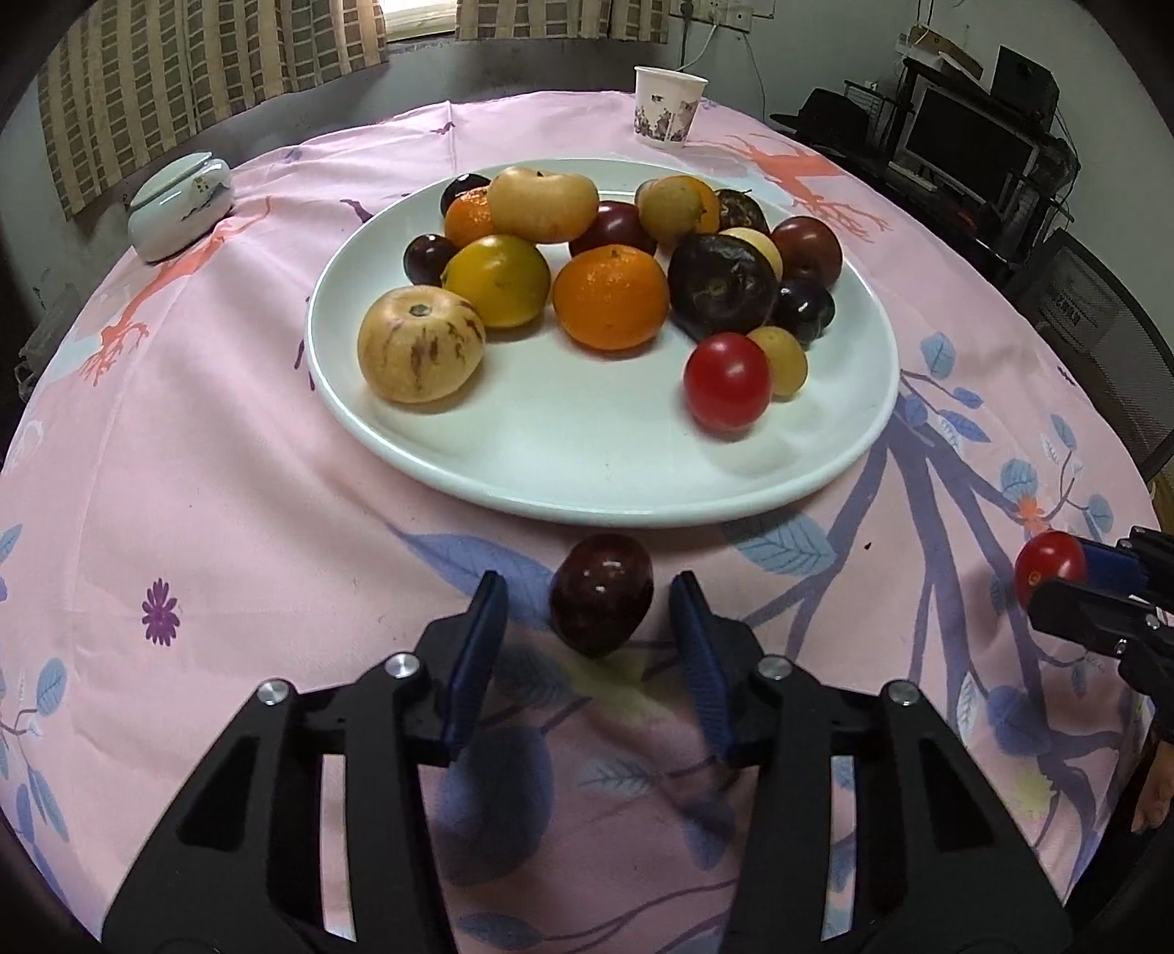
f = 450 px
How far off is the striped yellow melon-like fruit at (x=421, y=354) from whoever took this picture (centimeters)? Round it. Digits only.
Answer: 13
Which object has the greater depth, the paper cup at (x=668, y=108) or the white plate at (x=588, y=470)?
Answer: paper cup
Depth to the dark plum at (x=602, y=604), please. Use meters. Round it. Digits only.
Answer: 0.10
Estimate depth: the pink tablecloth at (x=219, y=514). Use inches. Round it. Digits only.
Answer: 5
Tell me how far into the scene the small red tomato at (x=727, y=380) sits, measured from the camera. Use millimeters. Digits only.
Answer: 136
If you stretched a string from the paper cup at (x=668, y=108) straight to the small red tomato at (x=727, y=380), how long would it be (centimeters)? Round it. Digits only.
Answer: 36
